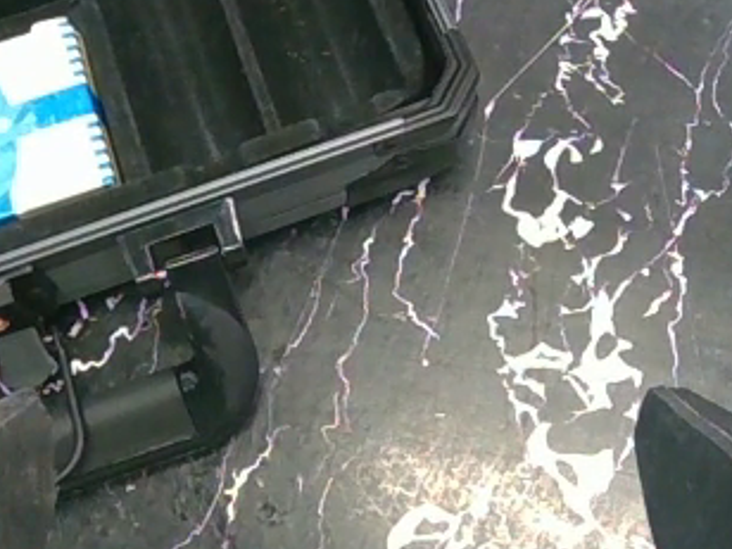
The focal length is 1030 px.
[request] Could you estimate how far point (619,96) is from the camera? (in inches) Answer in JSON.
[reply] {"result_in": 14.3}
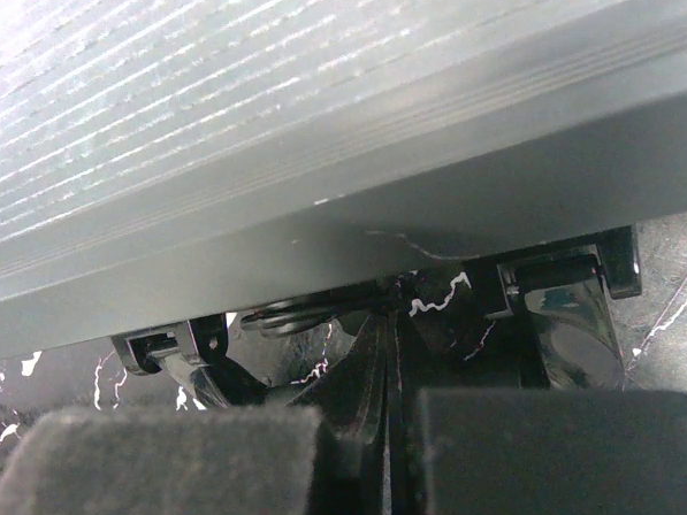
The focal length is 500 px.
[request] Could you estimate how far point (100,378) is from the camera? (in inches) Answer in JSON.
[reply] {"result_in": 9.8}
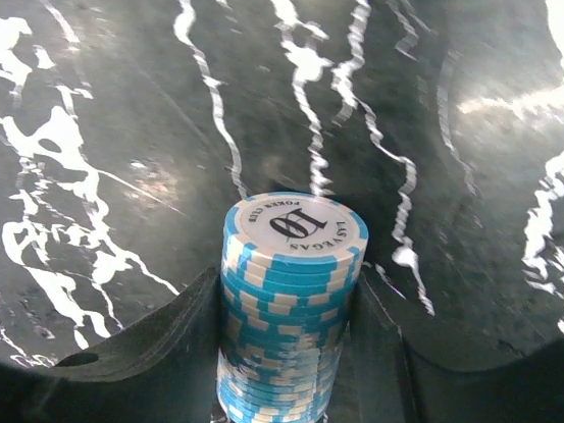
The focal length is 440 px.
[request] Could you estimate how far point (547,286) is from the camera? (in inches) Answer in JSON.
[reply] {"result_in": 5.5}
